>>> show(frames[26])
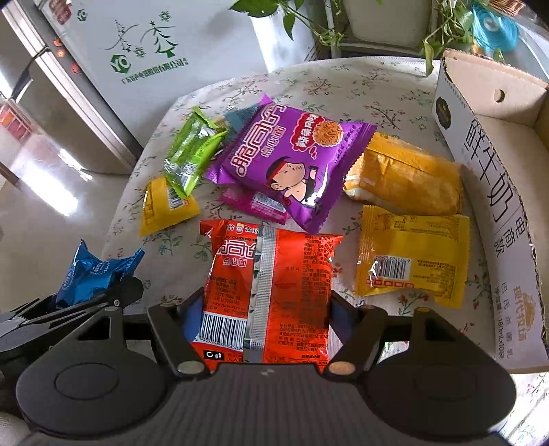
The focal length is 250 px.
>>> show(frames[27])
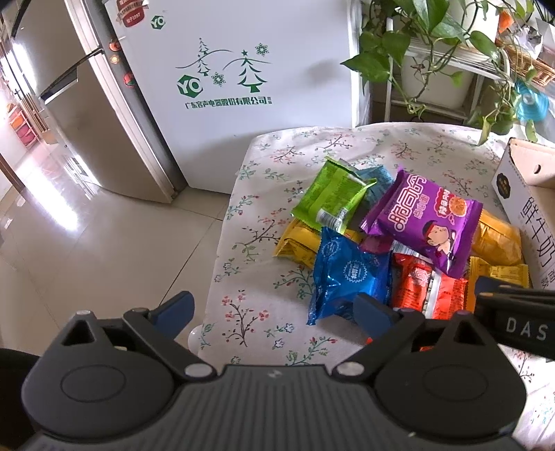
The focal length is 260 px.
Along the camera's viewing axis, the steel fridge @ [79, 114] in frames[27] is 58.7 cm out.
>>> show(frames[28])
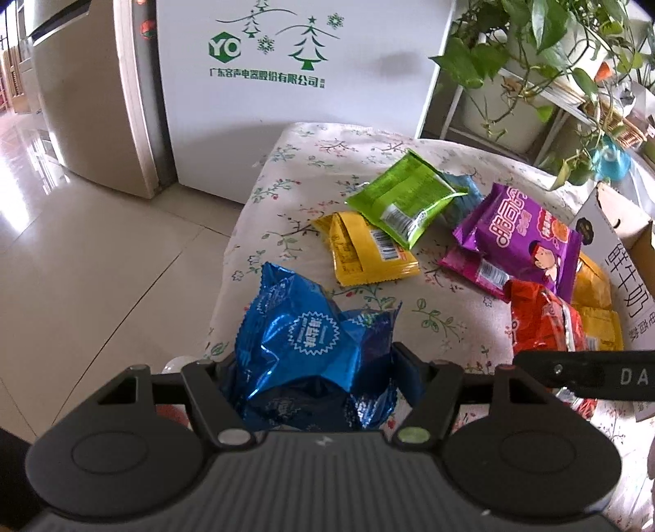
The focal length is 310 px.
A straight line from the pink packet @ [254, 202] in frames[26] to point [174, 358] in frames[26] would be 17.6 cm long.
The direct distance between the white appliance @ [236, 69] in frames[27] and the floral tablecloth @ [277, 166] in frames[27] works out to 21.3 cm.
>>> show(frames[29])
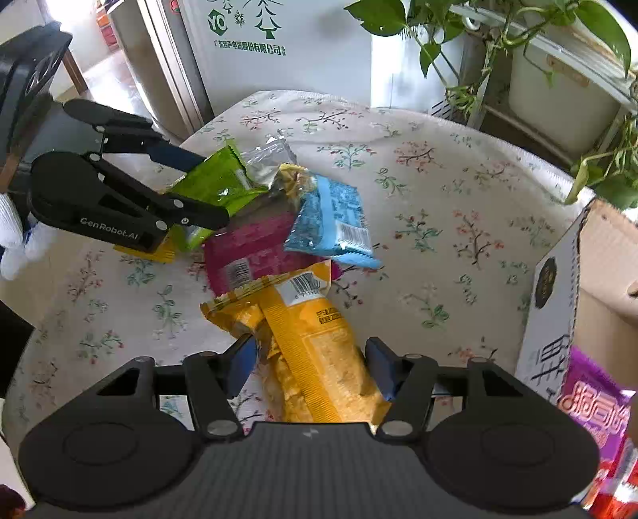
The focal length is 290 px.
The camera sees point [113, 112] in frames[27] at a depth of 52.5 cm.
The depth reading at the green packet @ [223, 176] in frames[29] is 21.1 cm.
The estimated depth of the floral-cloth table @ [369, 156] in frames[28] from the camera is 36.7 cm.
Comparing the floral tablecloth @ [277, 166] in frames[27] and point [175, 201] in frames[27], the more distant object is point [175, 201] in frames[27].
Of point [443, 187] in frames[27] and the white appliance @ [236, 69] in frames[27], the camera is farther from the white appliance @ [236, 69] in frames[27].
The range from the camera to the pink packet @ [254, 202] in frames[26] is 22.4 cm.
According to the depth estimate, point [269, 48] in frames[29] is 35.6 cm from the camera.
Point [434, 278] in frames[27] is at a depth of 20.5 cm.
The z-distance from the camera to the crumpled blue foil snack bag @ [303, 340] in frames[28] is 11.1 cm.
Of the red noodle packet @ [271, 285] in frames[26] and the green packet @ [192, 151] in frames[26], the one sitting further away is the green packet.
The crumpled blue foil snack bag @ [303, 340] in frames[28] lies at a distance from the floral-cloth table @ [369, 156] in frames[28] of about 31.8 cm.
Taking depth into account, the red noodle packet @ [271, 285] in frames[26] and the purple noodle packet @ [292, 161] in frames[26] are 9.1 cm apart.
